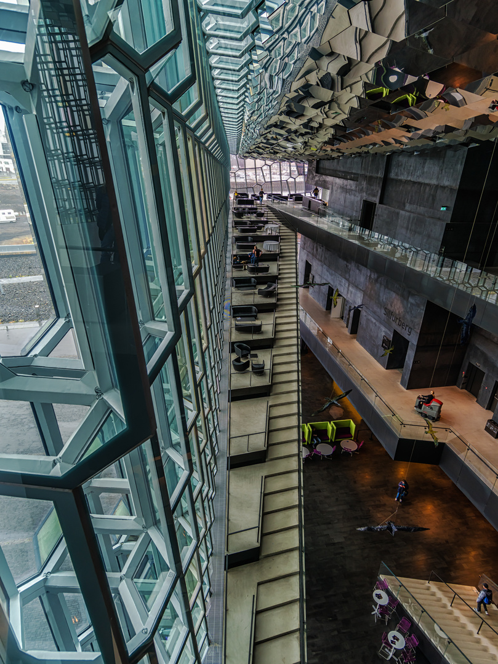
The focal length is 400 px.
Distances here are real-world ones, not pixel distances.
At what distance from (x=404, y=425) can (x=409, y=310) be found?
653 cm

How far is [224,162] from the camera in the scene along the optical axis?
36.5 m

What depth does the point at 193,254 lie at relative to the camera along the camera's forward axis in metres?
7.10

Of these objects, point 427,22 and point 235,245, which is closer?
point 427,22

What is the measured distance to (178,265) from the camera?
18.5ft

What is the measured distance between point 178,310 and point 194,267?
2972 millimetres

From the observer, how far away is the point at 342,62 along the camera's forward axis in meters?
8.75

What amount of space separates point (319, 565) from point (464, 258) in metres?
13.8

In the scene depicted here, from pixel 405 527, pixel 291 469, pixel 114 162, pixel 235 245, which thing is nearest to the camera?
pixel 114 162

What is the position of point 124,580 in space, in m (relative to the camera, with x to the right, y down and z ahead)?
(-1.24, 2.47, 3.94)

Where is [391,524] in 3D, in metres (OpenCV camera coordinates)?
(5.11, 6.91, 14.21)

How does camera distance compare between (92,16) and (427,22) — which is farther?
(427,22)

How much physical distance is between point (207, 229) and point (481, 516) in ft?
50.9

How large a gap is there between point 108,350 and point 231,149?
221ft

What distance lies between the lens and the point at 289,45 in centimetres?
805

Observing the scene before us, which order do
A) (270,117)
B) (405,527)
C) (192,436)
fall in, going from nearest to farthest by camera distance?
(192,436) → (405,527) → (270,117)

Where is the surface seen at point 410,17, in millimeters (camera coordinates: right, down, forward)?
(2449, -4762, 5980)

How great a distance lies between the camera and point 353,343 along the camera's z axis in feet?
84.1

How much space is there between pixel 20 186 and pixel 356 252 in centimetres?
1852

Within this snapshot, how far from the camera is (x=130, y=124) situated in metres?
3.49

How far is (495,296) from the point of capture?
37.8 ft

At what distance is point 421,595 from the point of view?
11938mm

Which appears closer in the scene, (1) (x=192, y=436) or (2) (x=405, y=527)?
(1) (x=192, y=436)
